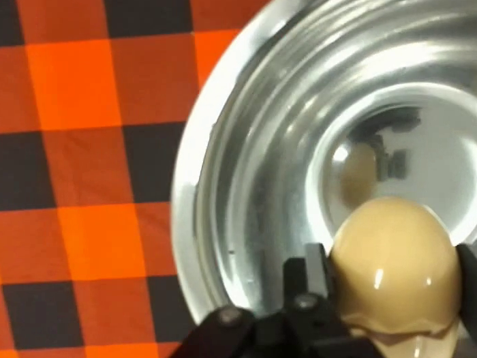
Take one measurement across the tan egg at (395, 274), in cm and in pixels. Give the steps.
Actual span: about 4.4 cm
Edge pixels: (394, 197), (397, 332)
Apparent span = sqrt((397 - 394)^2 + (332 - 197)^2) = 135 px
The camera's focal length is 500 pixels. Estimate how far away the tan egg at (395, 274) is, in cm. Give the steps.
Depth = focal length * actual span / apparent span = 500 * 4.4 / 135 = 16.3 cm
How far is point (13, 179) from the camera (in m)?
0.26
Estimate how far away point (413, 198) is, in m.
0.24
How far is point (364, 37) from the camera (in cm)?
20.2
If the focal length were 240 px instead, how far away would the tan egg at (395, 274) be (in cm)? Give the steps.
Depth = focal length * actual span / apparent span = 240 * 4.4 / 135 = 7.8 cm
